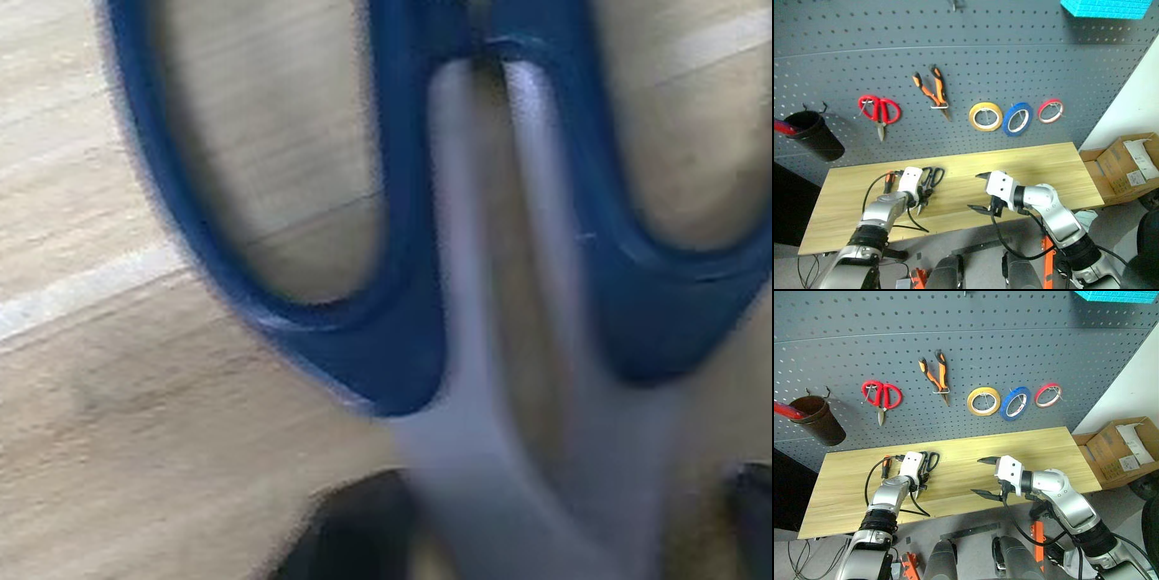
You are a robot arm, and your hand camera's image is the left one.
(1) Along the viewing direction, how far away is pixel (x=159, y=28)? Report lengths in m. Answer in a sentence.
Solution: Measured from the camera, pixel (x=159, y=28) is 0.122 m away.
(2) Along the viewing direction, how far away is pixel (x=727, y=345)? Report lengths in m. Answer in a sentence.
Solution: Measured from the camera, pixel (x=727, y=345) is 0.107 m away.
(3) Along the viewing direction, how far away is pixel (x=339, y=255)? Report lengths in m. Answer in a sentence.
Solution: Measured from the camera, pixel (x=339, y=255) is 0.114 m away.
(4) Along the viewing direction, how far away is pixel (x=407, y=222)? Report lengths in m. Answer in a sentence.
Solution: Measured from the camera, pixel (x=407, y=222) is 0.105 m away.
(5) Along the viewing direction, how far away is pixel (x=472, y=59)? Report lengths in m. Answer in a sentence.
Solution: Measured from the camera, pixel (x=472, y=59) is 0.113 m away.
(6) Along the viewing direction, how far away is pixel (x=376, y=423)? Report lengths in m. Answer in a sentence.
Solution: Measured from the camera, pixel (x=376, y=423) is 0.109 m away.
